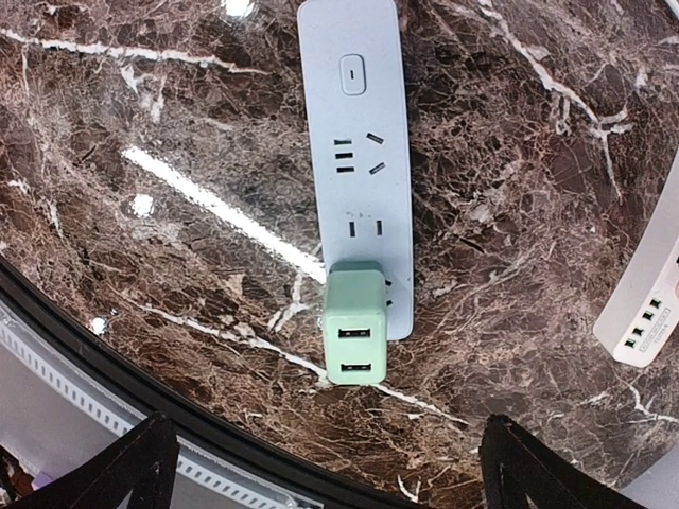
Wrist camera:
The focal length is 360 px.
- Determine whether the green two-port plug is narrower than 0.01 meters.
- nope
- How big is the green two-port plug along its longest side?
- The estimated length of the green two-port plug is 0.056 meters.
